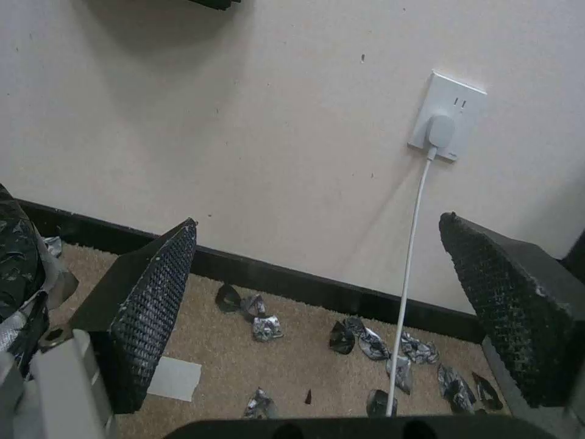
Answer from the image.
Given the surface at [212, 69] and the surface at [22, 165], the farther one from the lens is the surface at [22, 165].
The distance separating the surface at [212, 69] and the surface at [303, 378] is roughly 0.431 m.
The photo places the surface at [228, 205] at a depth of 0.572 m.
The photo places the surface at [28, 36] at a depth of 0.452 m.
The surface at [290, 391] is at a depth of 0.522 m.
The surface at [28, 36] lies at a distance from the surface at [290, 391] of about 0.603 m.
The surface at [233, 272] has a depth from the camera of 0.623 m.
